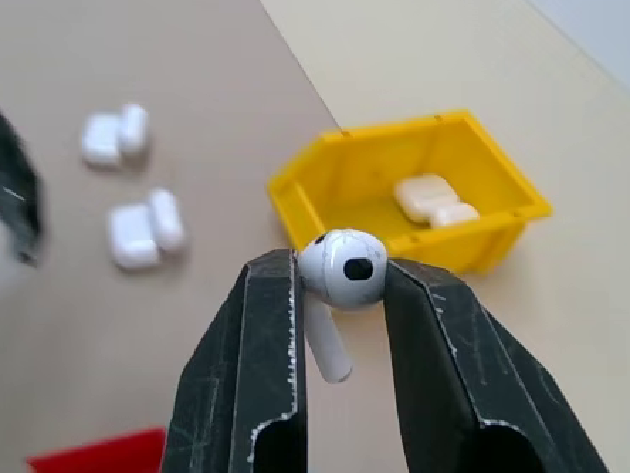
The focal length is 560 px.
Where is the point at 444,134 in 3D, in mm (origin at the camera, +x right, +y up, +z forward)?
(99, 78, 432)

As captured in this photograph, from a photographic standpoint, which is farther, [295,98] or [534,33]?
[534,33]

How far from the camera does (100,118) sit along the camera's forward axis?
44.9cm

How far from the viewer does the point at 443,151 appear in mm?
446

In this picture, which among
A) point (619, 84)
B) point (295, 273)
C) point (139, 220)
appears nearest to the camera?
point (295, 273)

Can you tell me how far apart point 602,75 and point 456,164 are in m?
0.36

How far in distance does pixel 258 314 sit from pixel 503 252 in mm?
364

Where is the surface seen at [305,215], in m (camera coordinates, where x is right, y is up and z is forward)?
(-0.006, 0.014, 0.382)

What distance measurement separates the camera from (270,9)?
0.66 meters

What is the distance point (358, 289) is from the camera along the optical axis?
9.5cm

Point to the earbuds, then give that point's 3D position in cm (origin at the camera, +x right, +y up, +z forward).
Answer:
(342, 272), at (0.5, -0.6, 9.5)

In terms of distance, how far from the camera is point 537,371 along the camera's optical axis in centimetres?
6.5

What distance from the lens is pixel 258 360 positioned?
0.06 m

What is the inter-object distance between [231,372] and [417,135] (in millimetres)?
379

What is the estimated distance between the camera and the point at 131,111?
44.3cm

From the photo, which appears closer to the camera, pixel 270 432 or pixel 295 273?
pixel 270 432

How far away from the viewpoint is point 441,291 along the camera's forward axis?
76 mm

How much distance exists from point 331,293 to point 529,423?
0.04m
